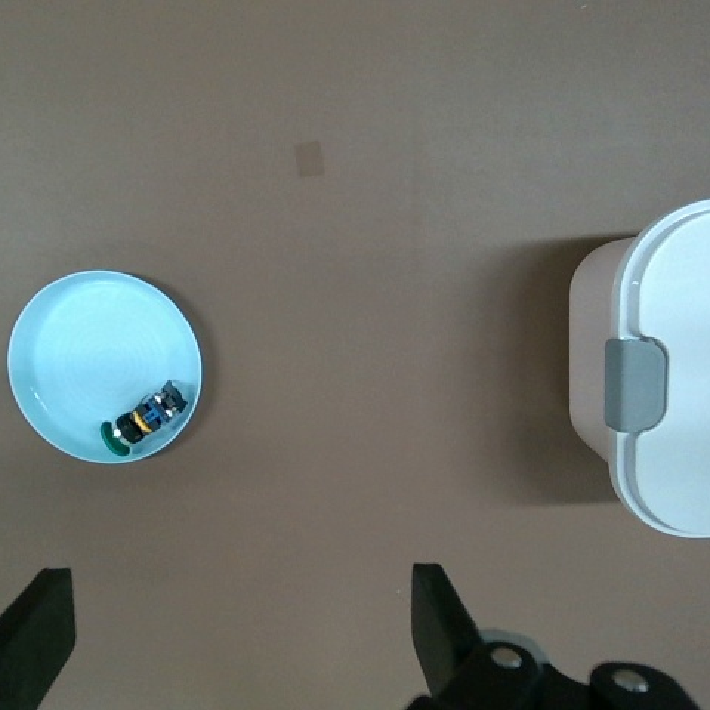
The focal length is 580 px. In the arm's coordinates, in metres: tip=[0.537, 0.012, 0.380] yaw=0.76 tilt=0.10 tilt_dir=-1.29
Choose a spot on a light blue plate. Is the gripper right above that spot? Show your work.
Light blue plate: pixel (98, 340)
Going straight down, the gripper lands at: (291, 353)
Gap right in the picture: about -0.185 m
Gap up in the picture: about 0.014 m
Picture right, in the arm's axes = (cos(yaw), sin(yaw)) = (cos(0.76), sin(0.76)) = (0.725, 0.689)
Picture up, in the arm's axes = (-sin(yaw), cos(yaw)) = (-0.689, 0.725)
Move = gap right * picture right + gap up * picture up = -0.185 * (0.725, 0.689) + 0.014 * (-0.689, 0.725) = (-0.144, -0.117) m
New position = tip + move = (0.537, 0.012) + (-0.144, -0.117) = (0.393, -0.105) m
Distance to move = sqrt((-0.144)^2 + (-0.117)^2) = 0.186 m
Lined up (within 0.02 m)? 0.186 >= 0.02, so no
